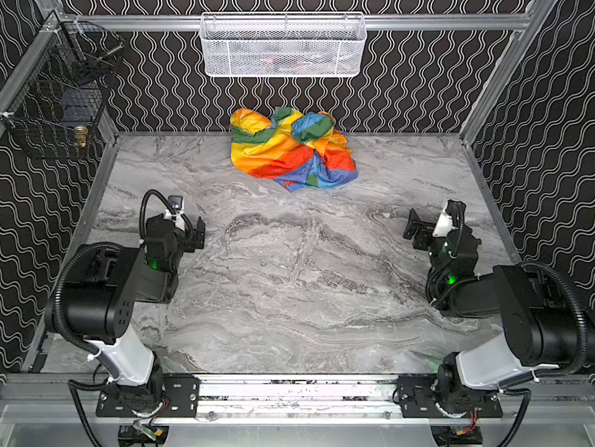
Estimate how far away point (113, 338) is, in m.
0.475
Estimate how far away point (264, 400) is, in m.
0.760
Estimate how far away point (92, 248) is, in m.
0.542
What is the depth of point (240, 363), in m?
0.803
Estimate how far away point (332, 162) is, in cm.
105.8
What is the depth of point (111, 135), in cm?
123.5
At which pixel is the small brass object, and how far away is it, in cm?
(81, 131), 82.9 cm
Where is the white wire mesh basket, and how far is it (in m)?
(280, 46), 0.616 m
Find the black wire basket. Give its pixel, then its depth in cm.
(52, 113), 94.1 cm
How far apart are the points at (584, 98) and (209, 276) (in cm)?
92.0
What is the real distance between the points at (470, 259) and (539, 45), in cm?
62.5
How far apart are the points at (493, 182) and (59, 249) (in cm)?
125.3
